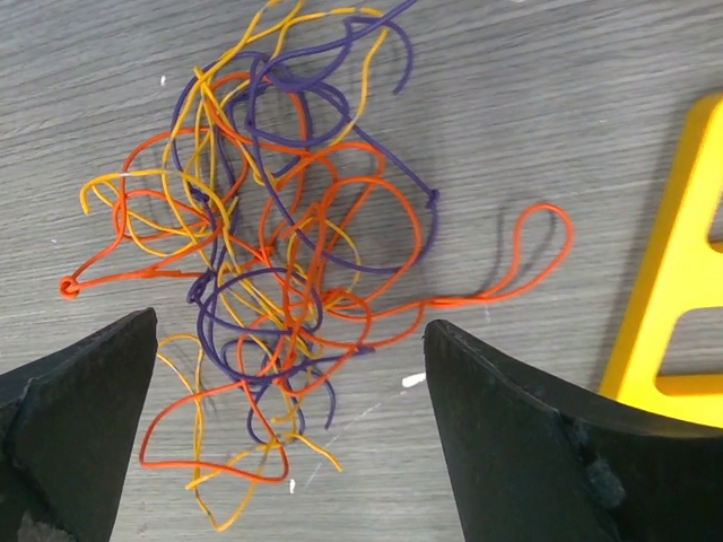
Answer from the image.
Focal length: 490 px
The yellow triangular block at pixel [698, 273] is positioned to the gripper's right.
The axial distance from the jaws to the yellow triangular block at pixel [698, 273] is 0.9 in.
